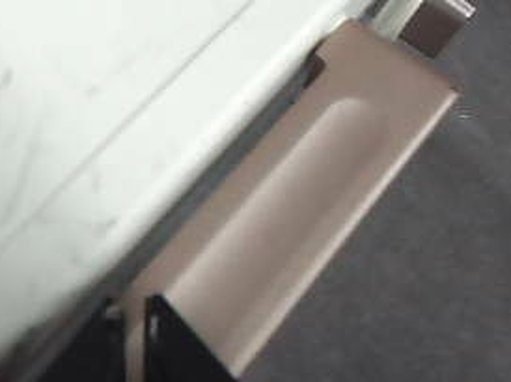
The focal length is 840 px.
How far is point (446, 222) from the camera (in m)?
0.367
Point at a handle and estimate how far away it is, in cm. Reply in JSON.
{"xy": [329, 177], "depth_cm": 15.2}
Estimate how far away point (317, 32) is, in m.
0.154
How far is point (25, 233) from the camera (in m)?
0.127
